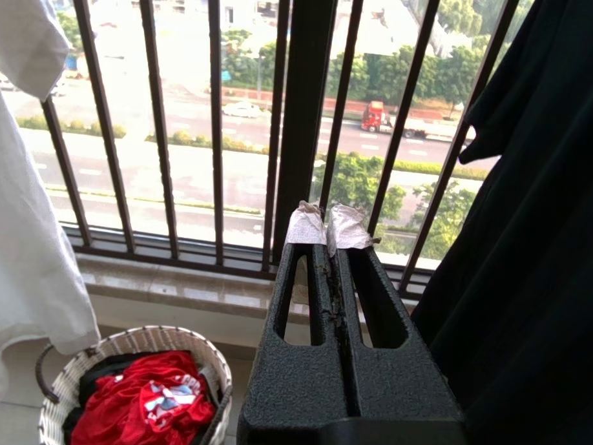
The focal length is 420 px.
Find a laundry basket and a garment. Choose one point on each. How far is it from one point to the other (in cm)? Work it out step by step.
Laundry basket: at (150, 338), depth ≈ 93.4 cm
Garment: at (150, 409), depth ≈ 78.8 cm
Difference in the image plane ≈ 11.0 cm
Depth difference = 93.4 − 78.8 = 14.6 cm
Straight-line distance = √(difference in the image plane² + depth difference²) = √(11.0² + 14.6²) = 18.3 cm
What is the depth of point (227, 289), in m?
1.22
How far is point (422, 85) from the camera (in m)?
0.77
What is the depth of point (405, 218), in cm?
101.4
